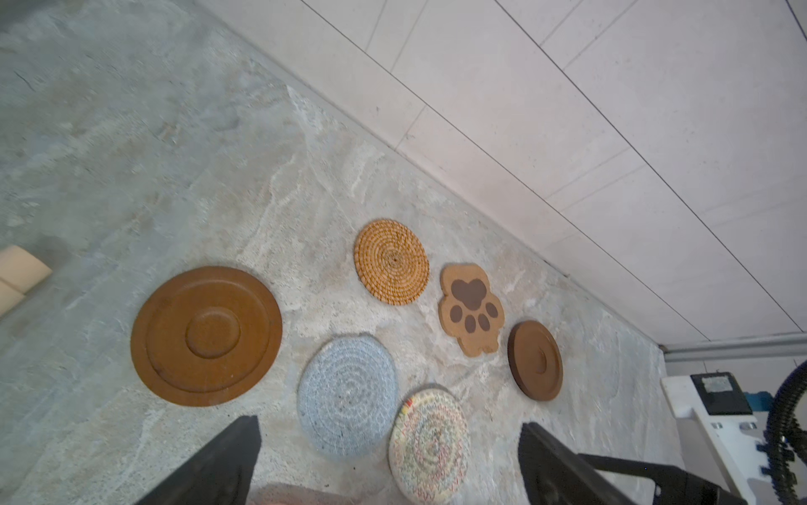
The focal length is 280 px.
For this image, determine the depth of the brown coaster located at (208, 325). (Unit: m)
0.247
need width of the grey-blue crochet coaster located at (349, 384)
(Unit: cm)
10.4
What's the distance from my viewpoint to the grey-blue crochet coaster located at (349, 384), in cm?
28.6
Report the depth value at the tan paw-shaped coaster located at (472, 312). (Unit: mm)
396
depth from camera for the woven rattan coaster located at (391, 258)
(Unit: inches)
14.1
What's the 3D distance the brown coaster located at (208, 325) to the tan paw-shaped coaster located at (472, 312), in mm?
311
